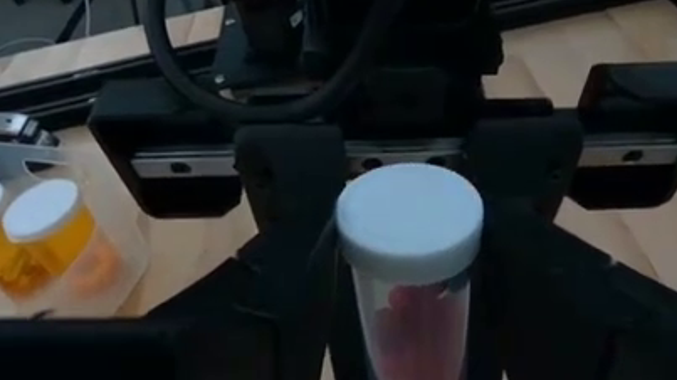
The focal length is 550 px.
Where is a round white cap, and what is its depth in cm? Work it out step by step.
Location: (409, 207)
Edge pixels: (336, 223), (481, 223)
Apparent size = 481 - 336 = 145 px
Physical size ~ 2.4 cm
Depth = focal length * physical size / apparent size = 550 * 2.4 / 145 = 9.1 cm
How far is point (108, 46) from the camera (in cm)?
60.8
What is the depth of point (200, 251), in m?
0.364
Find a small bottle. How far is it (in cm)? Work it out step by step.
Location: (51, 227)
Edge pixels: (29, 189), (91, 294)
Apparent size = sqrt((91 - 29)**2 + (294 - 189)**2) = 122 px
Physical size ~ 7.6 cm
Depth = focal length * physical size / apparent size = 550 * 7.6 / 122 = 34.3 cm
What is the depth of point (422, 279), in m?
0.088
